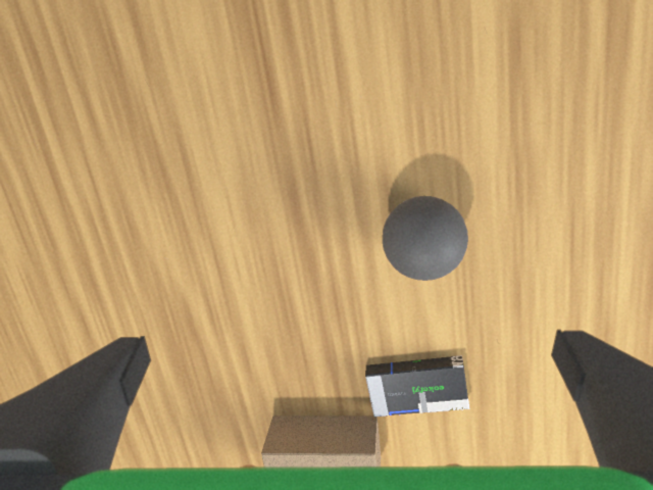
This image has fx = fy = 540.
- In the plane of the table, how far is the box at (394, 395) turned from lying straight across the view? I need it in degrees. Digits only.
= 12
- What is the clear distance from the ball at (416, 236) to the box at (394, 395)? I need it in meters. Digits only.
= 0.066
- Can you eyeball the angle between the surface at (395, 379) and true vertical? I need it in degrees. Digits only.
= 89
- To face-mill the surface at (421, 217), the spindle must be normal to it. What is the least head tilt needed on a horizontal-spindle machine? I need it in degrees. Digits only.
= 40
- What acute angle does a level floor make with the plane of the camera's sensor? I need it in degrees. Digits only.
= 24
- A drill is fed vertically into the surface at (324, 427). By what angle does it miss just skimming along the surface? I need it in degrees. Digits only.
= 0
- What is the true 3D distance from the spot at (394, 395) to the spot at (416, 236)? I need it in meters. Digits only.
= 0.120
